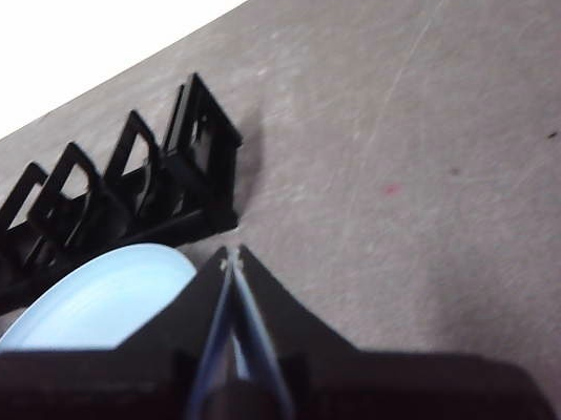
What is the projected distance from the fingertips to the blue plate located at (x=97, y=305) along the approach direction?
Options: 170 millimeters | 652 millimeters | 333 millimeters | 87 millimeters
=> 170 millimeters
Does the blue plate located at (x=97, y=305) lie left or right of the jaws?
Options: right | left
=> left
Which direction, up or down in its own view, must the hand go to point right at the blue plate located at (x=97, y=305)?
Options: down | up
=> down
